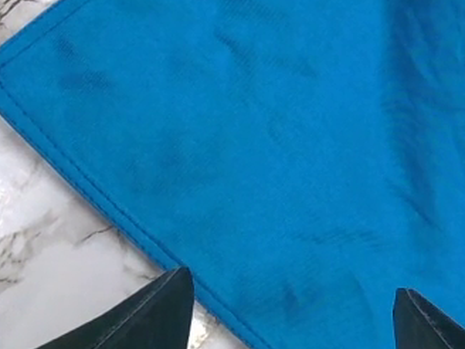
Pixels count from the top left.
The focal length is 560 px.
[request] Tell me the sideways distance I'd have to cover to line up with the cloth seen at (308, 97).
[reply] Close to 5 mm right.
[request] Moving forward 210 mm along where it's aimed, does the hand stay short of the cloth? Answer yes or no.
[reply] no
